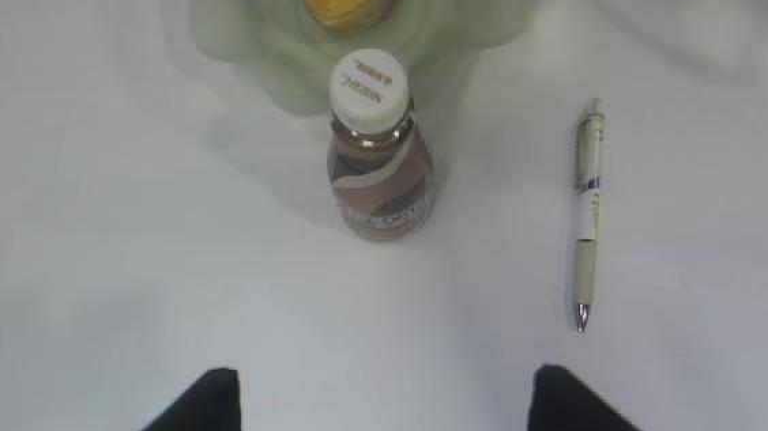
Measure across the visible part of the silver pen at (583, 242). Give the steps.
Actual size ≈ 14.8 cm
Edges: (578, 330), (592, 102)
Size in the image = sqrt((592 - 578)^2 + (330 - 102)^2) = 228 px
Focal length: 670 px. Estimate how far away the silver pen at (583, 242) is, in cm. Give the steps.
Distance from the camera = focal length * actual size / size in the image = 670 * 14.8 / 228 = 43.5 cm
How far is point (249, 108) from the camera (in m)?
0.447
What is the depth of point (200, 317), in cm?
41.3
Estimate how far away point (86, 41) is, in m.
0.466
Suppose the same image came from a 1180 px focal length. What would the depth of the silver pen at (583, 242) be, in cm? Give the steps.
Distance from the camera = focal length * actual size / size in the image = 1180 * 14.8 / 228 = 76.6 cm
